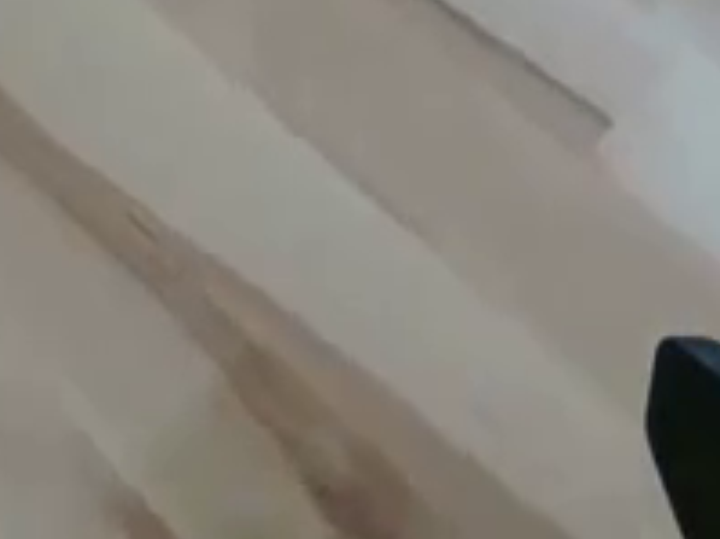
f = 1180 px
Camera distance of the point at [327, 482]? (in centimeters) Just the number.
26.1

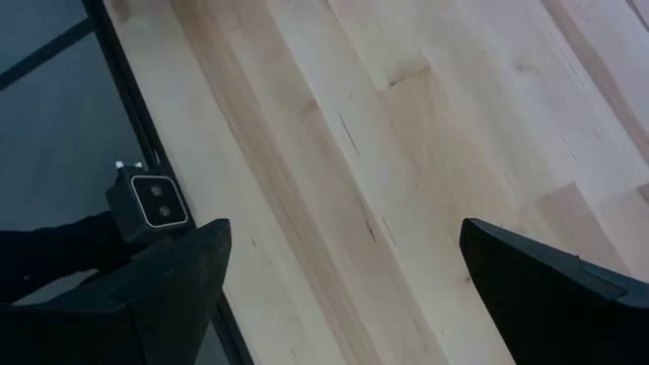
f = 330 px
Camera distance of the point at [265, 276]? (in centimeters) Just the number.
26.9

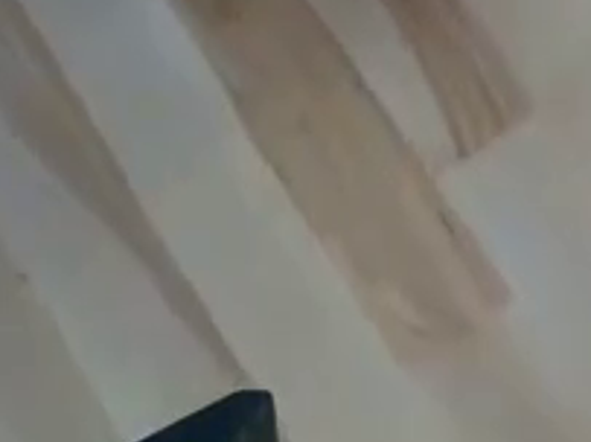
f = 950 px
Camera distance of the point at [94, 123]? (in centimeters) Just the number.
36.5

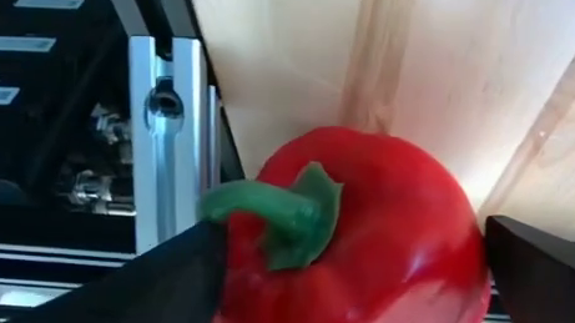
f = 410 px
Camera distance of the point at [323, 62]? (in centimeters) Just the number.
11.5

